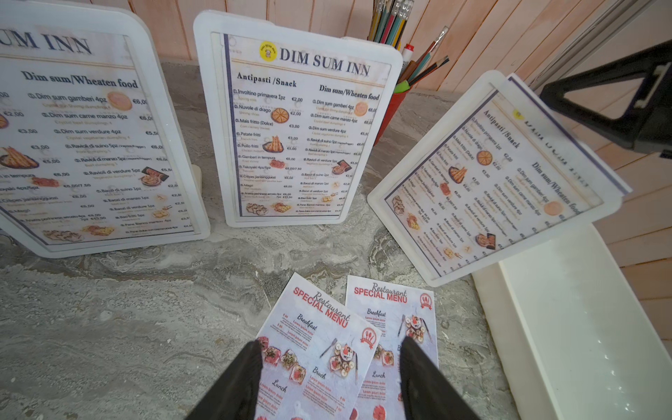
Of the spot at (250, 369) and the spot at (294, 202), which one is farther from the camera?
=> the spot at (294, 202)
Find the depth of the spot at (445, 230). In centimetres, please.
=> around 30.8 cm
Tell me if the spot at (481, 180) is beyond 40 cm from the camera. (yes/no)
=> no
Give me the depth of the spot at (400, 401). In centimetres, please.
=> around 28.9 cm
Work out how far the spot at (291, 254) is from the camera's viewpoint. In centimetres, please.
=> around 32.4 cm
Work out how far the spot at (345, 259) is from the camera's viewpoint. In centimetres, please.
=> around 34.1 cm
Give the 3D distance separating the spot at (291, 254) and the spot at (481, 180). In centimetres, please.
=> around 24.6 cm
